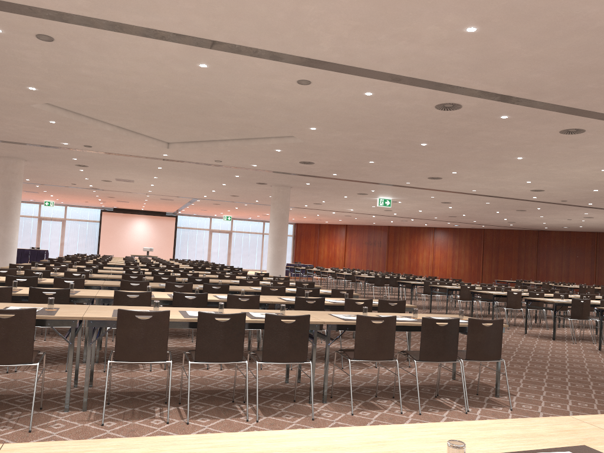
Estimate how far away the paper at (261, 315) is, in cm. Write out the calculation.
Endpoints: (246, 313), (276, 314)
True size ≈ 31.7 cm
Size in pixels = √((276 − 246)² + (314 − 313)²) = 30 px
Focal length ≈ 520 px
Distance = focal length × true size ÷ size in pixels = 520 × 31.7 ÷ 30 = 549.5 cm
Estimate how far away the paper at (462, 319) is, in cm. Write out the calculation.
Endpoints: (432, 316), (468, 321)
True size ≈ 42.0 cm
Size in pixels = √((468 − 432)² + (321 − 316)²) = 36 px
Distance = focal length × true size ÷ size in pixels = 520 × 42.0 ÷ 36 = 606.7 cm
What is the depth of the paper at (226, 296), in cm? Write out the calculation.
Endpoints: (214, 296), (240, 296)
True size ≈ 36.6 cm
Size in pixels = 240 − 214 = 26 px
Distance = focal length × true size ÷ size in pixels = 520 × 36.6 ÷ 26 = 732.0 cm
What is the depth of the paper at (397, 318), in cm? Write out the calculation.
Endpoints: (377, 315), (416, 319)
True size ≈ 45.5 cm
Size in pixels = √((416 − 377)² + (319 − 315)²) = 39 px
Distance = focal length × true size ÷ size in pixels = 520 × 45.5 ÷ 39 = 606.7 cm
